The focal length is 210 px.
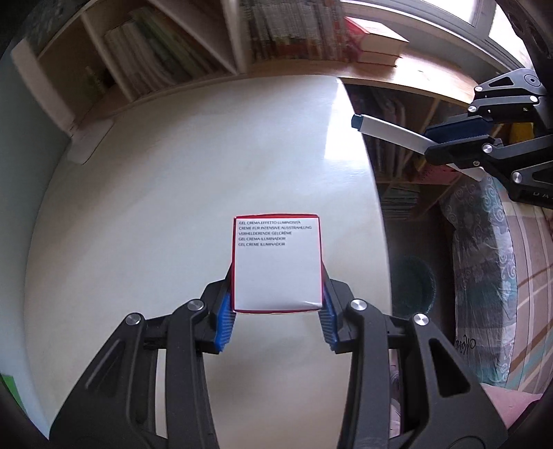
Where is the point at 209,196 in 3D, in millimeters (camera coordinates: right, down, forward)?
(-71, -21, 213)

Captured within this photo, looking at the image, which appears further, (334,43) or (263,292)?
(334,43)

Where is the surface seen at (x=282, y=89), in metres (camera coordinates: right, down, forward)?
(0.008, -0.192, 0.282)

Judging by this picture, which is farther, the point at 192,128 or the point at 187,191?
the point at 192,128

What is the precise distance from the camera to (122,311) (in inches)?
6.57

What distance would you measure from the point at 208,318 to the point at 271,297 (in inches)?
1.07

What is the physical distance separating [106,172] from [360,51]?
51.6cm

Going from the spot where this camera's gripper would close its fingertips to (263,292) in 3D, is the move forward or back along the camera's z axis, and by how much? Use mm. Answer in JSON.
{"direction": "back", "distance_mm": 46}

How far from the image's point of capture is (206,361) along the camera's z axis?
14.6cm

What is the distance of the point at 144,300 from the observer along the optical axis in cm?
17.2

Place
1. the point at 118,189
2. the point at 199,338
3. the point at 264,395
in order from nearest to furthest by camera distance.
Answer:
the point at 199,338, the point at 264,395, the point at 118,189

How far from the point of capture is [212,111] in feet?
0.905

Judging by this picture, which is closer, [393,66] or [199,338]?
[199,338]

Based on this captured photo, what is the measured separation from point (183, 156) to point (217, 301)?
0.712 ft

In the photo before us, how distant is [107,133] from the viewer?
307 millimetres

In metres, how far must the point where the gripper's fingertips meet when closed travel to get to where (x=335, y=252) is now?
0.069

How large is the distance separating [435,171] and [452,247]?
1.599ft

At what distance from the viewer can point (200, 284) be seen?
0.176 m

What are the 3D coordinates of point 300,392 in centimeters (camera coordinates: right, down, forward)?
(1.9, 14.4, 13.0)

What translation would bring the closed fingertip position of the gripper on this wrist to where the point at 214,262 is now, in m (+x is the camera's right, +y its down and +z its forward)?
(-0.057, 0.007, 0.053)

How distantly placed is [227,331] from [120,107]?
0.513 metres

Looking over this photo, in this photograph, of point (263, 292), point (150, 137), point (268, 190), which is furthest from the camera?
point (150, 137)

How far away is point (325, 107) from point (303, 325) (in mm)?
260

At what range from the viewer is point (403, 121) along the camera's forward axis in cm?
39.9

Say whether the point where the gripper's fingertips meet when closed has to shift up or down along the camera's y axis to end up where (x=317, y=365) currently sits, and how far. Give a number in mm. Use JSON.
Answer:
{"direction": "down", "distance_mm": 86}

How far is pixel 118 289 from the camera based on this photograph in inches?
7.00

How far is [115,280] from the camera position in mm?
182
